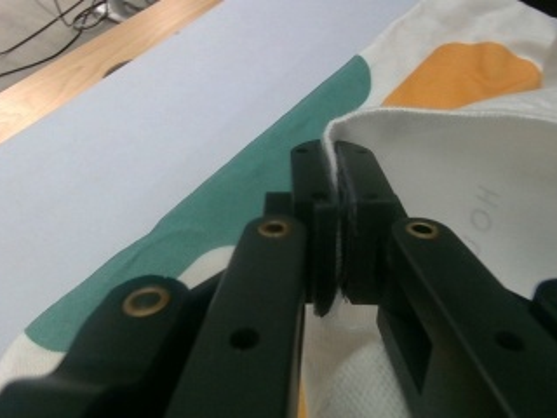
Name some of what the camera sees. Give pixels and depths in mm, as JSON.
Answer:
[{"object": "white hem", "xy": [335, 157], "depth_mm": 115}]

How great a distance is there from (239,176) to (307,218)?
0.161 meters

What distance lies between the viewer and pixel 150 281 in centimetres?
6.9

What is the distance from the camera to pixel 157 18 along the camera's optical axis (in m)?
0.420

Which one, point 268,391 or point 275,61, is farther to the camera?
point 275,61

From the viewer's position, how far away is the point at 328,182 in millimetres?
100

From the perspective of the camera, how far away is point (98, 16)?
173.6cm

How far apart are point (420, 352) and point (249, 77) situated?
278 millimetres

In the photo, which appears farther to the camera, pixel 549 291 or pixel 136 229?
pixel 136 229

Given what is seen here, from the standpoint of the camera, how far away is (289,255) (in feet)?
0.243

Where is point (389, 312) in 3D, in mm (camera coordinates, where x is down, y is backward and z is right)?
(23, -84, 25)

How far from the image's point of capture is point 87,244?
0.752 feet

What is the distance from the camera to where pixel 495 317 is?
55mm

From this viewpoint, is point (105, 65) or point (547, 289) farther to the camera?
point (105, 65)

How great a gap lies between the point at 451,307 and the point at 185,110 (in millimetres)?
271

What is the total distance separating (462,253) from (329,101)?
0.220m

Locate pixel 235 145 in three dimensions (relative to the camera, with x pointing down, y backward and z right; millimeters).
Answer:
(-44, -266, -29)

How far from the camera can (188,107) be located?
0.296m
